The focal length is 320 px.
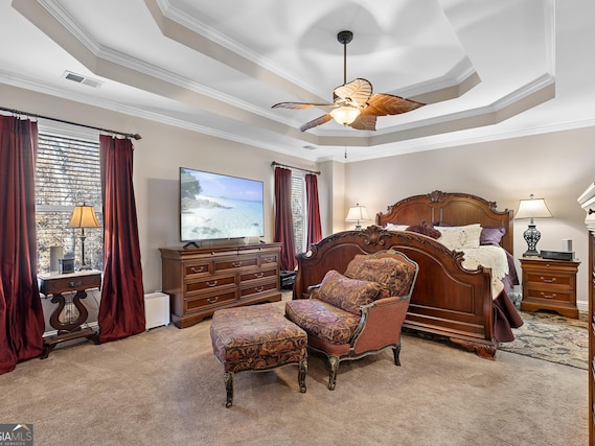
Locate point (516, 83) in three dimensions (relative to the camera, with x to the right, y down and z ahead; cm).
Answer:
(252, -161, 361)

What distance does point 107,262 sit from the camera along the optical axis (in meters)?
3.44

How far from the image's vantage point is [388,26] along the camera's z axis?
2.85m

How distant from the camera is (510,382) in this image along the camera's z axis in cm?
237

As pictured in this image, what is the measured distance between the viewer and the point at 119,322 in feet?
11.3

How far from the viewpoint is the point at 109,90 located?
326 cm

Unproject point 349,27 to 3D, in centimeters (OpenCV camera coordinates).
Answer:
(48, -179, 289)

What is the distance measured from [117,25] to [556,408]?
4.22 meters

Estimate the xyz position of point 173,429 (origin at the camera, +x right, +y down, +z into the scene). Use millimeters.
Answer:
(-743, 1240, 1903)

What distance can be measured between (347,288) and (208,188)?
245 centimetres

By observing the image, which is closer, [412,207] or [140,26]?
[140,26]

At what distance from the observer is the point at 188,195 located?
4.01 metres

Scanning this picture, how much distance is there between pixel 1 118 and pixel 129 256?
167cm

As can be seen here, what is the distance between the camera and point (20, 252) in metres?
2.87

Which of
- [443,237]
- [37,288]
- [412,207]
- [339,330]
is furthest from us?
[412,207]

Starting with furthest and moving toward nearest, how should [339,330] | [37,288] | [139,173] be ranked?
[139,173] > [37,288] > [339,330]

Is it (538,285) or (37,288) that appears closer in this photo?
(37,288)

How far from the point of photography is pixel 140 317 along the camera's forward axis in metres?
3.58

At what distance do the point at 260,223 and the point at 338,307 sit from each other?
2.64m

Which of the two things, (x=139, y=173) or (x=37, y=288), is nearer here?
(x=37, y=288)

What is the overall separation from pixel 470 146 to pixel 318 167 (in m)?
2.78

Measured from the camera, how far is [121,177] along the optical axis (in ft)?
11.7

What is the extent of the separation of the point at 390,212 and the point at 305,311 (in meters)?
3.72
